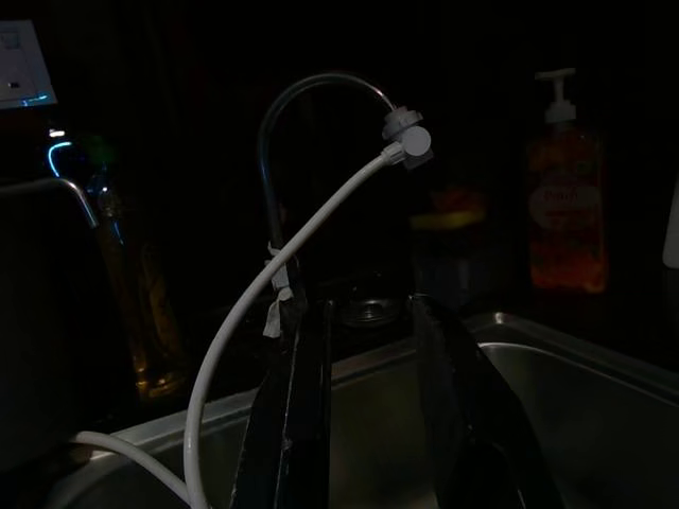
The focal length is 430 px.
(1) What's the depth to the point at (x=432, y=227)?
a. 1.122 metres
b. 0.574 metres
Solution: b
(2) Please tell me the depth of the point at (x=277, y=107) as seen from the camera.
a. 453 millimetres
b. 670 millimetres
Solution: a
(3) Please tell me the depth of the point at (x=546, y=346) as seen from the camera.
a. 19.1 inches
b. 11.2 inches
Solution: a
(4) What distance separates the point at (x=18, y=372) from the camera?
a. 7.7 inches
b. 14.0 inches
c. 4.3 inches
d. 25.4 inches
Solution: b
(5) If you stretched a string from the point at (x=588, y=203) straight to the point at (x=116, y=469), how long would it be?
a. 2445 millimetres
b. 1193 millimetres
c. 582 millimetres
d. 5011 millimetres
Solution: c
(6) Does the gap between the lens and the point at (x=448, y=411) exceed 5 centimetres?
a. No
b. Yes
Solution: b
